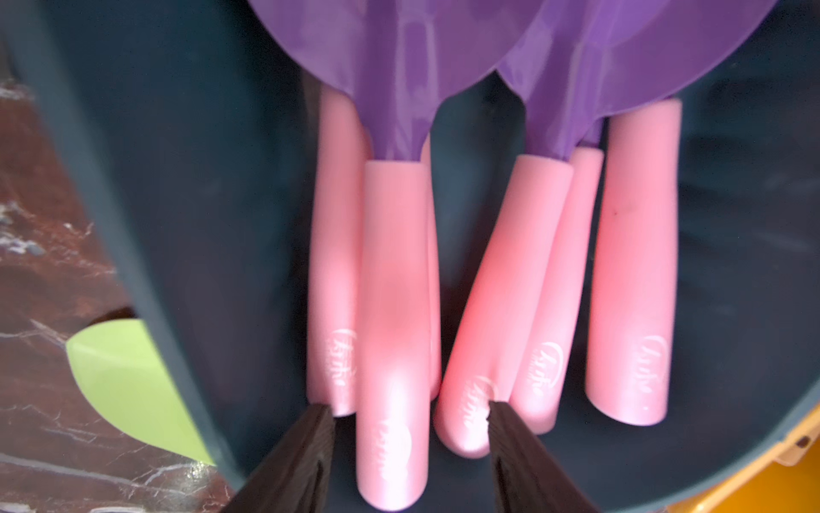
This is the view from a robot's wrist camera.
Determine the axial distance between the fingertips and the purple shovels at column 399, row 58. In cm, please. 2.2
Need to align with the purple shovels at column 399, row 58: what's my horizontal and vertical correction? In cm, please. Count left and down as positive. [0.2, -9.7]
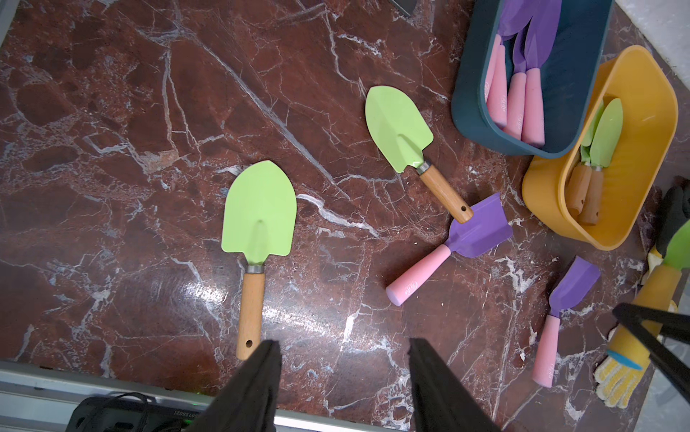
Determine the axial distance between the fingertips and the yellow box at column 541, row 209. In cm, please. 24.9
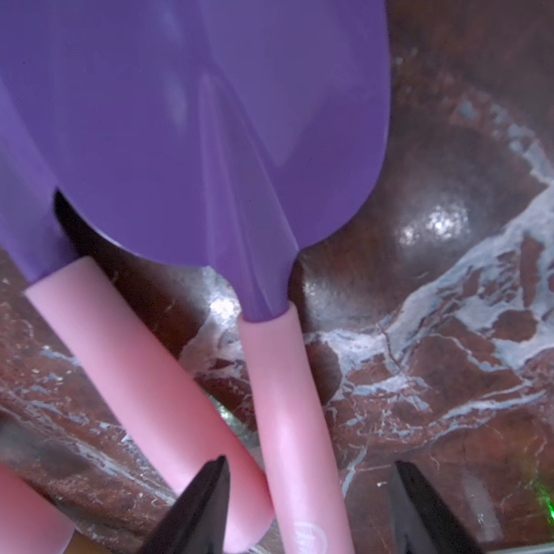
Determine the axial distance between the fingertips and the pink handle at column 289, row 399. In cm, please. 0.8
